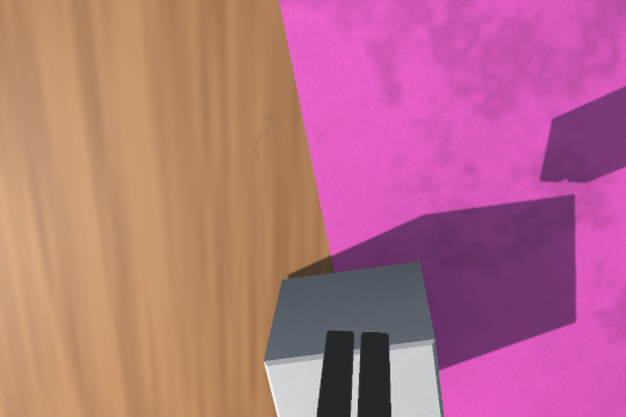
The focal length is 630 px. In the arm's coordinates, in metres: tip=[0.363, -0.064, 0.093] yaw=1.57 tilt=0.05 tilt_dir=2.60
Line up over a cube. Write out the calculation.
Cube: pixel (358, 311)
Going straight down, the gripper lands at: (356, 247)
Gap right in the picture ≈ 0.000 m
Gap up in the picture ≈ -0.005 m
Picture right, in the arm's axes = (cos(yaw), sin(yaw)) = (cos(1.57), sin(1.57)) = (0.001, 1.000)
Picture up, in the arm's axes = (-sin(yaw), cos(yaw)) = (-1.000, 0.001)
Move = gap right × picture right + gap up × picture up = 0.000 × (0.001, 1.000) + (-0.005) × (-1.000, 0.001) = (0.005, 0.000) m
Goal = tip + move = (0.363, -0.064) + (0.005, 0.000) = (0.368, -0.064) m
Length of the move = √(0.005² + 0.000²) = 0.005 m
Lined up before moving (within 0.02 m)? 0.005 < 0.02, so yes
